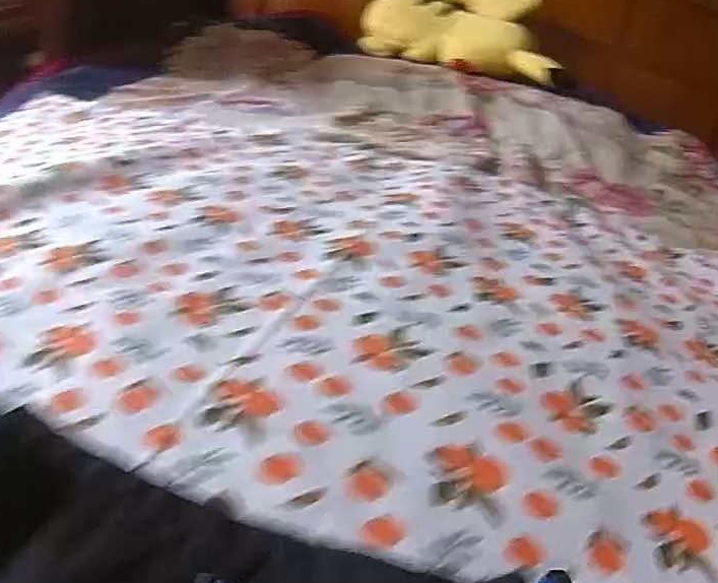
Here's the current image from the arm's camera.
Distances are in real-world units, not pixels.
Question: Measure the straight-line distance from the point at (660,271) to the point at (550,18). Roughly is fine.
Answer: 1.1 metres.

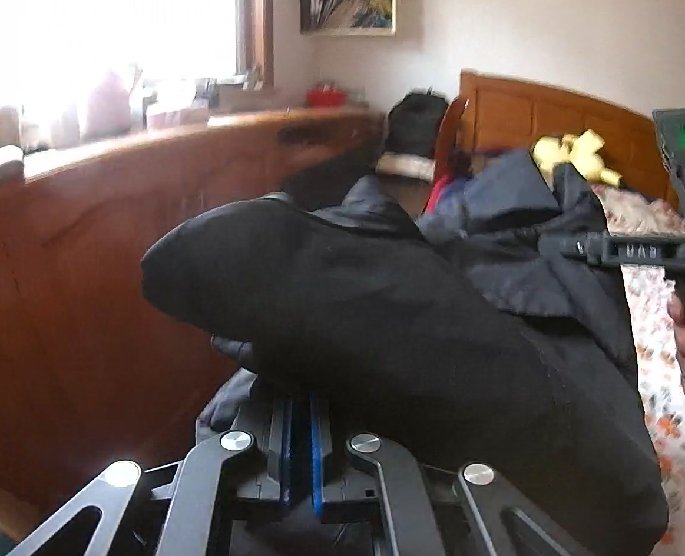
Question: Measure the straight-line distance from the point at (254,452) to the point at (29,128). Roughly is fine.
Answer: 0.9 metres.

